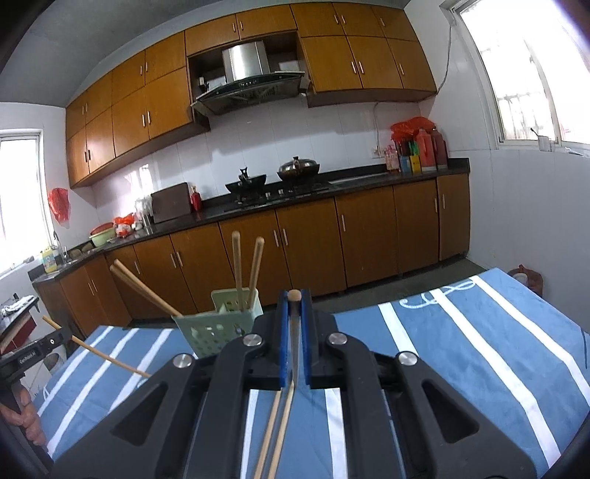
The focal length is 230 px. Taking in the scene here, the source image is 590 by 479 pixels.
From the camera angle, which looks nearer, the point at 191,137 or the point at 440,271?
the point at 440,271

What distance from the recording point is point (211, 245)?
1.418 m

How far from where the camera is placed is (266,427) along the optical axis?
0.737 feet

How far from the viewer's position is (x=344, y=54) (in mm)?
1257

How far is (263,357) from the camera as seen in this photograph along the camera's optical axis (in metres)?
0.072

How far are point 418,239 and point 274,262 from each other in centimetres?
104.2

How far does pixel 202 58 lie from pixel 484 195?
8.049 feet

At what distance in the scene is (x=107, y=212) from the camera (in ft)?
6.074

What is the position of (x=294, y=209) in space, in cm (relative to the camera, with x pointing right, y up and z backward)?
(0.2, 18.9, -137.9)

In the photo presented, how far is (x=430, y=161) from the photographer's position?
149.3 cm

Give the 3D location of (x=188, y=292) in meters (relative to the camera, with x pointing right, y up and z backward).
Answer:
(-0.776, -0.388, -1.511)

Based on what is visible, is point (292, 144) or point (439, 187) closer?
point (439, 187)

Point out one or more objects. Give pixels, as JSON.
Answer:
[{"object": "similar wooden-handled metal utensil", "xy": [294, 295]}, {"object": "white wall", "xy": [535, 221]}]

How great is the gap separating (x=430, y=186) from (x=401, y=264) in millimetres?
608

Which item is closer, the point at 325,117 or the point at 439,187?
the point at 439,187

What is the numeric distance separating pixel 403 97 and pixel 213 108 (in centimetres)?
163.0

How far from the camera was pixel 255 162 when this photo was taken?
1.818m

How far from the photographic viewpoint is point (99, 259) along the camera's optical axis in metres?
1.330
